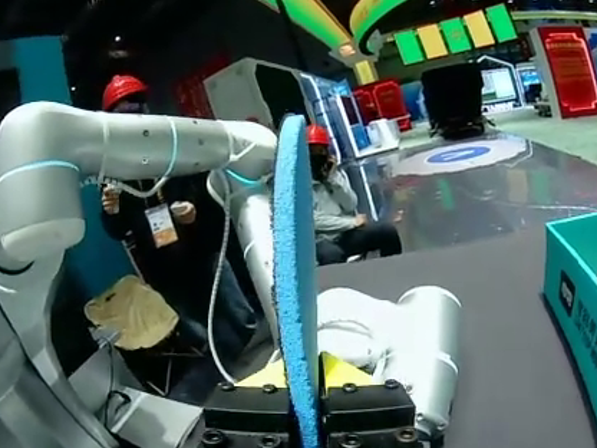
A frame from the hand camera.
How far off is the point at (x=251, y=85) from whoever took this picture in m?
4.82 metres
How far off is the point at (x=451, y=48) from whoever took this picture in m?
5.93 metres
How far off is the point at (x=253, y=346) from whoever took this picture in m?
0.62 metres
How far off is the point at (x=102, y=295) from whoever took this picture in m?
1.86 metres
